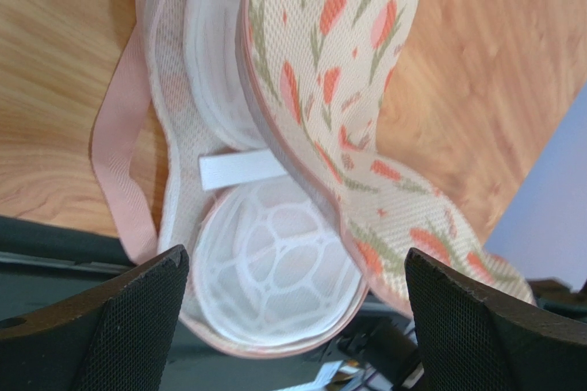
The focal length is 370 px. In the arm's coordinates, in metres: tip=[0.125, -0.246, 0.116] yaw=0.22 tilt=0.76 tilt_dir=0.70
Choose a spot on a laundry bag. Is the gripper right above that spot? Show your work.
Laundry bag: pixel (264, 285)
Where the gripper would land: (182, 172)
Error right in the picture ≈ 0.041 m
Error up in the picture ≈ -0.097 m
Picture right, in the arm's axes = (cos(yaw), sin(yaw)) = (cos(0.22), sin(0.22)) = (0.976, 0.218)
Picture up, in the arm's axes = (-sin(yaw), cos(yaw)) = (-0.218, 0.976)
Move = error right · picture right + error up · picture up = 0.041 · (0.976, 0.218) + (-0.097) · (-0.218, 0.976) = (0.061, -0.086) m
Goal = tip + move = (0.125, -0.246) + (0.061, -0.086) = (0.186, -0.332) m
Distance to move = √(0.061² + (-0.086)²) = 0.105 m
Lined up (within 0.02 m)? 0.105 ≥ 0.02, so no
